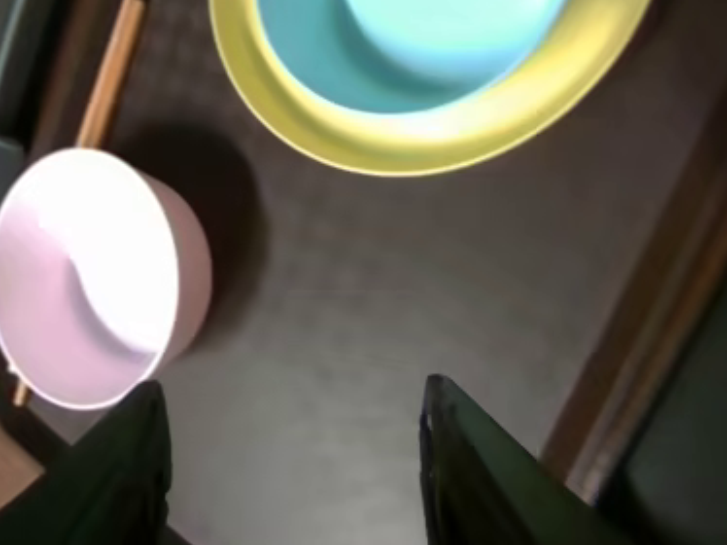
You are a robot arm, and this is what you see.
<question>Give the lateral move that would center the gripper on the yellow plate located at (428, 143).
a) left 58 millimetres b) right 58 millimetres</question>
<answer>b</answer>
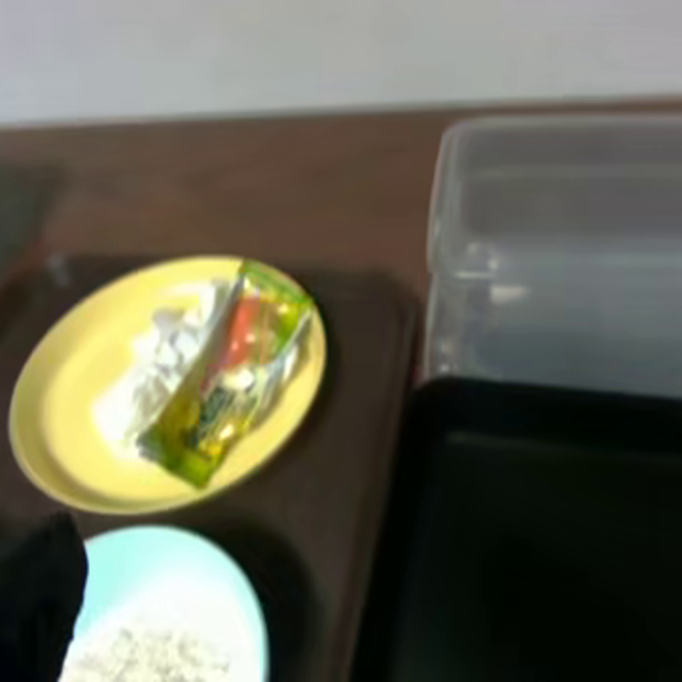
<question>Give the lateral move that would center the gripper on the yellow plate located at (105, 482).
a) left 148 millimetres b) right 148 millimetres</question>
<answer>a</answer>
